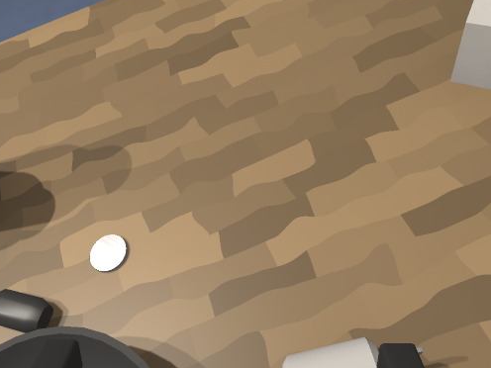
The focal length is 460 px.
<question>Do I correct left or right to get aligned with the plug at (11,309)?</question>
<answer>Left.</answer>
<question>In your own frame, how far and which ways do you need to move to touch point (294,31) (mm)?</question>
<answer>Right by 34 mm, up by 58 mm, forward by 211 mm.</answer>
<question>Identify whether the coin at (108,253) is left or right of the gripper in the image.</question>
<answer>Left.</answer>
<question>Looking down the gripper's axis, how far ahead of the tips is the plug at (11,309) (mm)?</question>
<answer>About 77 mm.</answer>
